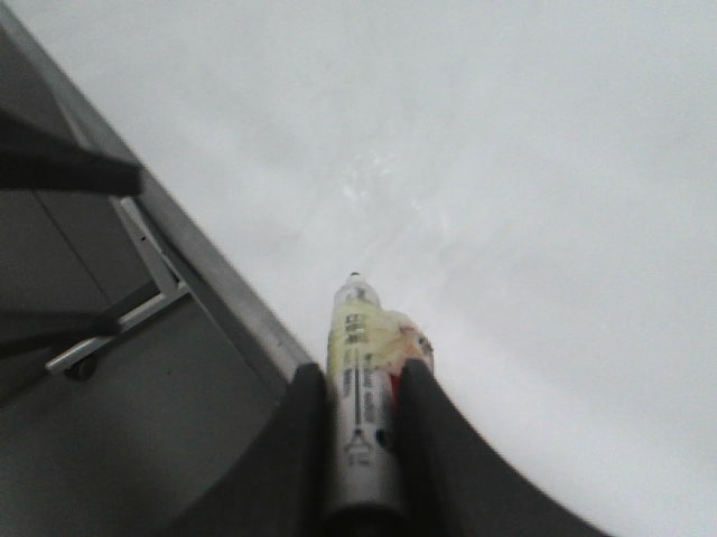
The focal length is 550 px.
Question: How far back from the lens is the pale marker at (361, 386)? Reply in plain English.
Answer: Seen from the camera, the pale marker at (361, 386) lies at a depth of 11.0 cm.

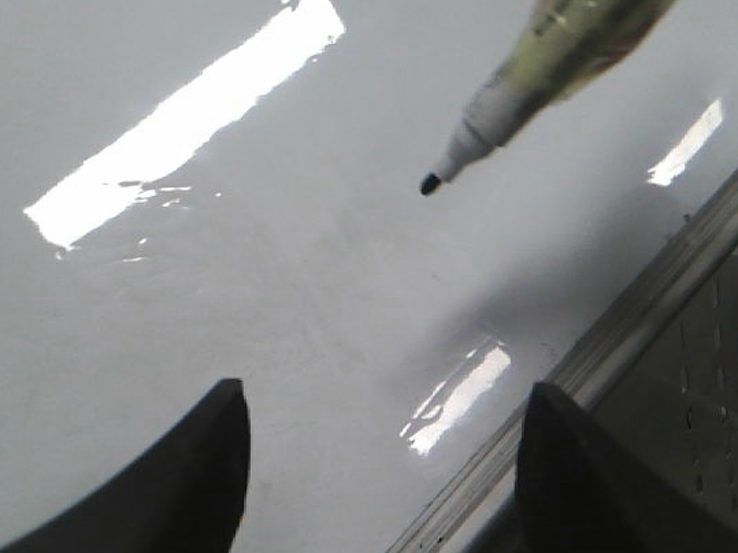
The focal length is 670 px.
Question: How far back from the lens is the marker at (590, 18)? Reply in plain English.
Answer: Seen from the camera, the marker at (590, 18) lies at a depth of 14.9 cm.

